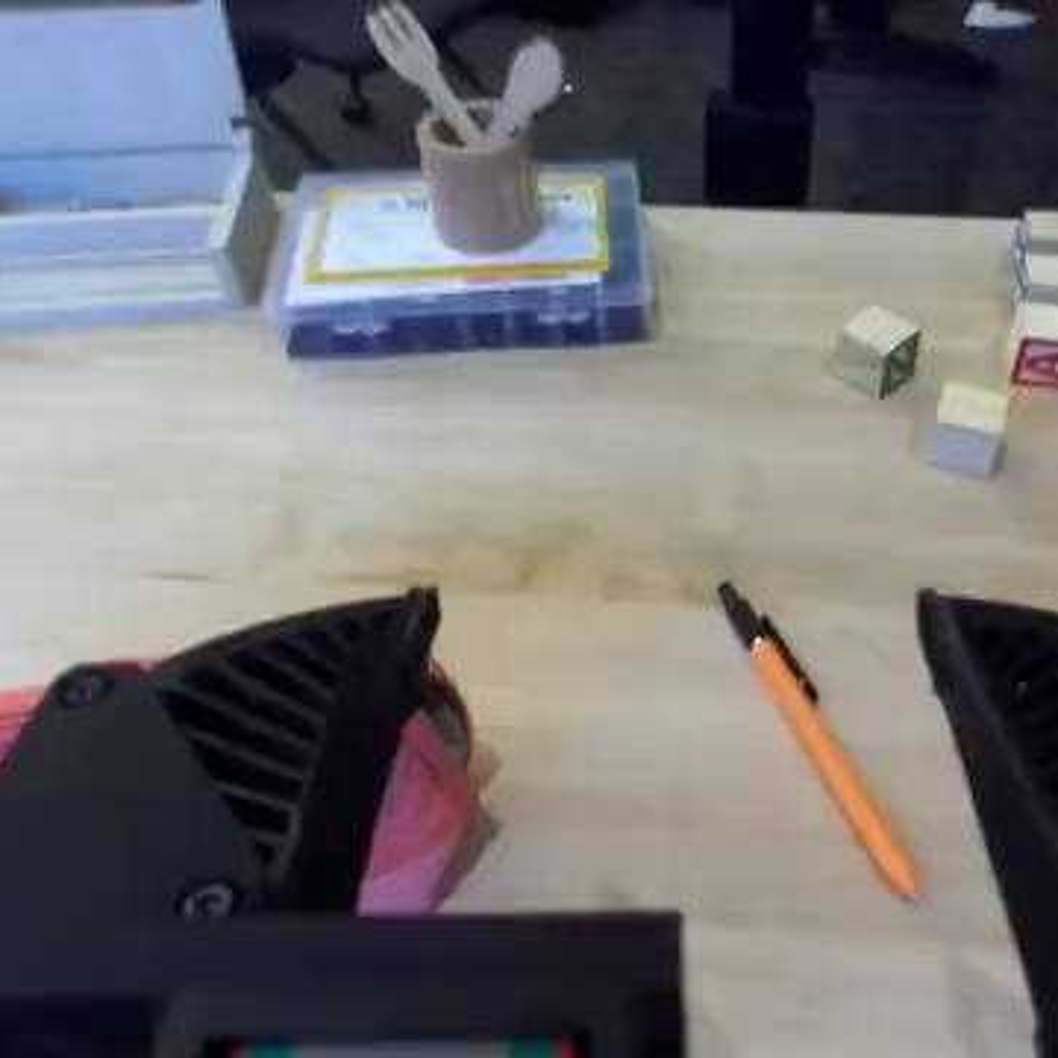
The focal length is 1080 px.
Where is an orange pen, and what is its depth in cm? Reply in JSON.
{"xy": [821, 733], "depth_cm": 40.1}
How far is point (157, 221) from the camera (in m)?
0.592
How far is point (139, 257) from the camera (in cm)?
59.8
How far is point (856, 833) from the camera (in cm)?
37.9
